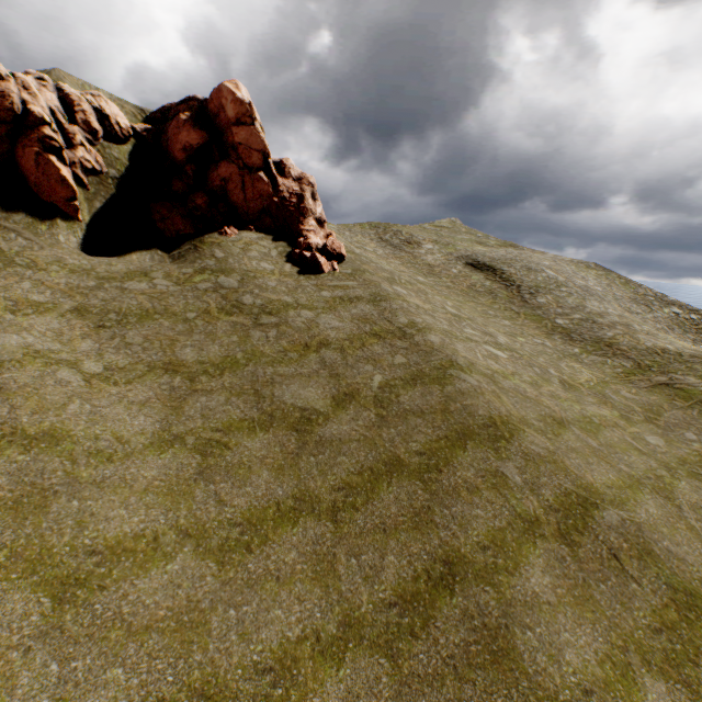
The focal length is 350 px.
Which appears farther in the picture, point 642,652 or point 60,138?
point 60,138

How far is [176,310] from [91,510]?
29.5 ft

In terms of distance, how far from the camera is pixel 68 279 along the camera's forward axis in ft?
48.3

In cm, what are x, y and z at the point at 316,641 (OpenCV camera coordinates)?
(-75, 629, 761)

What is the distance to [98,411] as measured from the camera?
34.5ft

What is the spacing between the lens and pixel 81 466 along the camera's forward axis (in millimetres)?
9031

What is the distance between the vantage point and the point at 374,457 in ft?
37.5

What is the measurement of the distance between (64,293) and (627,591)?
69.8ft

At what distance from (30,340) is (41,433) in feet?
13.2

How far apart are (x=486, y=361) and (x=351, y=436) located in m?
8.99

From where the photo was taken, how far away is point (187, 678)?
6699mm

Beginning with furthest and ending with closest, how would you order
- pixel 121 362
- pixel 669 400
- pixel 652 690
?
pixel 669 400 > pixel 121 362 > pixel 652 690

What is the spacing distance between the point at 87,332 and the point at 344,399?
32.2 feet

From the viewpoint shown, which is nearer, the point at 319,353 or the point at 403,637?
the point at 403,637

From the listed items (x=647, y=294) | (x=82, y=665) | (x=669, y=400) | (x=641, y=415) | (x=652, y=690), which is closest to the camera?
(x=82, y=665)

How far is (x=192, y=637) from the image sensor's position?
7195 millimetres

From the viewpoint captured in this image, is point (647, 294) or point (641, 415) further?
point (647, 294)

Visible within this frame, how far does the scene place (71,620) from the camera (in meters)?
6.78

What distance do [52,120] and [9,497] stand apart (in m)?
18.2

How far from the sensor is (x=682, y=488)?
1364cm

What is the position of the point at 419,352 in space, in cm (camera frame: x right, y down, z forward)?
(308, 7, 1577)

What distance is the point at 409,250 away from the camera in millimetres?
42625

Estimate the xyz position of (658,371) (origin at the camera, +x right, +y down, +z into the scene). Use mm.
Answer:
(20038, 1322, 22859)
